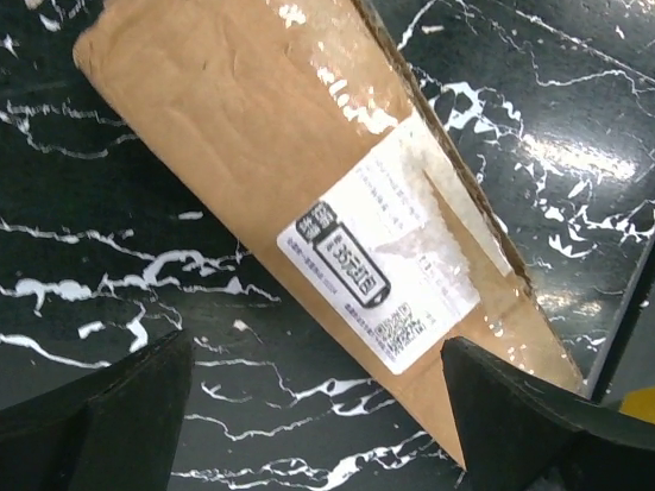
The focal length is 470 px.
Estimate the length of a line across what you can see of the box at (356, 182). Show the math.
True span ≈ 7.5 cm
Opposite edges: (267, 268), (431, 110)
Span in the image = √((431 − 267)² + (268 − 110)²) = 228 px
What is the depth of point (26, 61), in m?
0.17
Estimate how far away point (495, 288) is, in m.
0.18
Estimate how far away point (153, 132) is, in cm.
12.6
